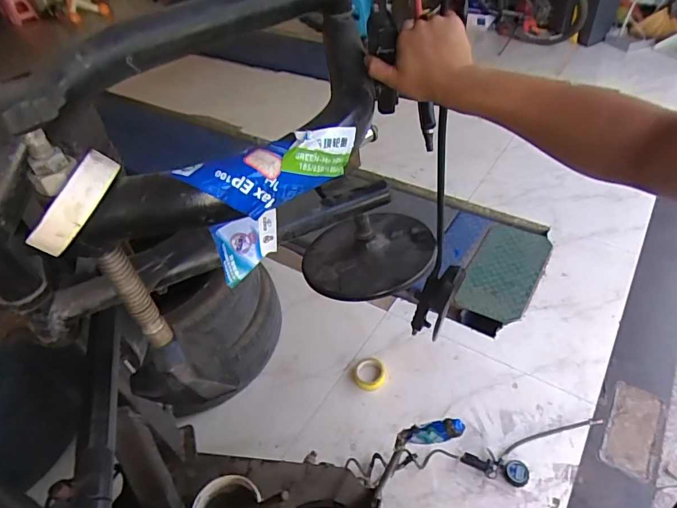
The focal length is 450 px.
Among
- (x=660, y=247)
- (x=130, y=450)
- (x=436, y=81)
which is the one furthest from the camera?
(x=660, y=247)

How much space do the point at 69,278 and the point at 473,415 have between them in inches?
44.62

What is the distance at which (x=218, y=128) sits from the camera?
263.3 cm

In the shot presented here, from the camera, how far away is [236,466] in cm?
105.7

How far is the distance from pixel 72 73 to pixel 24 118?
19.1 centimetres

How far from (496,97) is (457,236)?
1506 mm

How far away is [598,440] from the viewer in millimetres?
1265

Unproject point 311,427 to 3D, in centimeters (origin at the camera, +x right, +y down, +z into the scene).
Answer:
(-7.9, 52.1, 135.9)

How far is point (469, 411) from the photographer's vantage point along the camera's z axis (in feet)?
4.50

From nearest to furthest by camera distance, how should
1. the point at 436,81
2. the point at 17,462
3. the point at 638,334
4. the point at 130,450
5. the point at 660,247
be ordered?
1. the point at 436,81
2. the point at 130,450
3. the point at 17,462
4. the point at 638,334
5. the point at 660,247

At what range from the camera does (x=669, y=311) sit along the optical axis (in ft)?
5.11

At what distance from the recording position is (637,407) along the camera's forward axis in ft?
4.31

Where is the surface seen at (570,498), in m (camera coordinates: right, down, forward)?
(0.630, 0.661, 1.181)

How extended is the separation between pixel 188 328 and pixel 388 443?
66.4 cm

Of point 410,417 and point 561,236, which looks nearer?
point 410,417

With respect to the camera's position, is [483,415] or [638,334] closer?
[483,415]

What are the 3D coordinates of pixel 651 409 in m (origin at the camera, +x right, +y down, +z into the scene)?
(0.946, 0.471, 1.303)

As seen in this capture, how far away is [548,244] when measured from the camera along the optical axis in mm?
1864

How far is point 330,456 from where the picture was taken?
131.2 cm

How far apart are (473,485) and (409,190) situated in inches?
51.86

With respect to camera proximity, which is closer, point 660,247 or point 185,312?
point 185,312

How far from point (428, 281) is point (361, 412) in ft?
2.32

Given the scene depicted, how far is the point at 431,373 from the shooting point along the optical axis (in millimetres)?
1480
